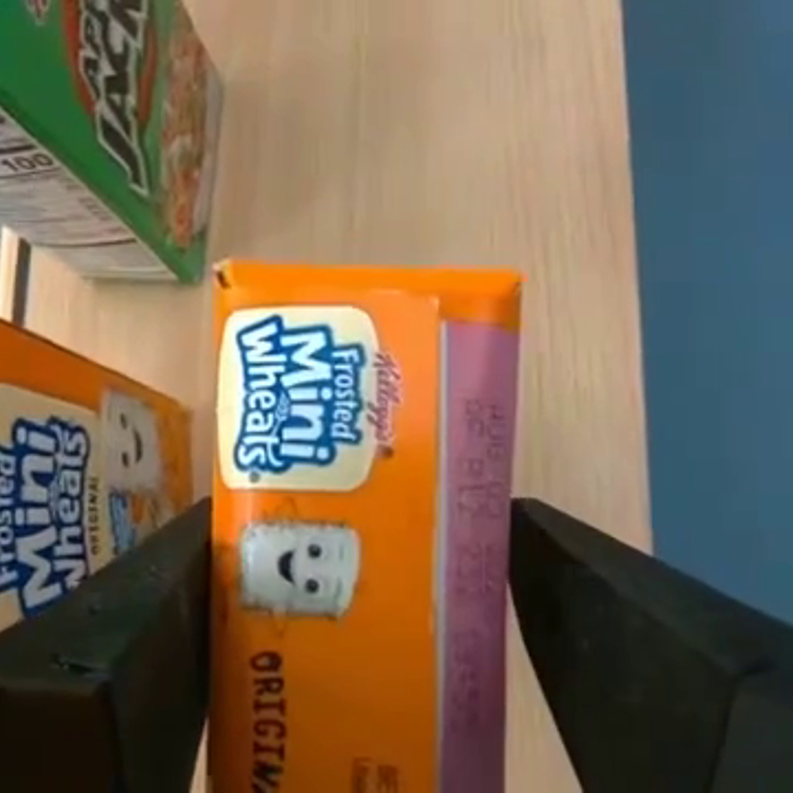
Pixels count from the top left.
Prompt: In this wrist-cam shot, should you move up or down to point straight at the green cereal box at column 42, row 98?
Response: up

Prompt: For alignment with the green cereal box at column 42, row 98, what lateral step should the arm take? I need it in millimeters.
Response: left 62

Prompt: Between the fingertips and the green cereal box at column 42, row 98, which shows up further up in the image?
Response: the green cereal box at column 42, row 98

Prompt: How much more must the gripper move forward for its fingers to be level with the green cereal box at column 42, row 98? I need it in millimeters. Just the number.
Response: 54

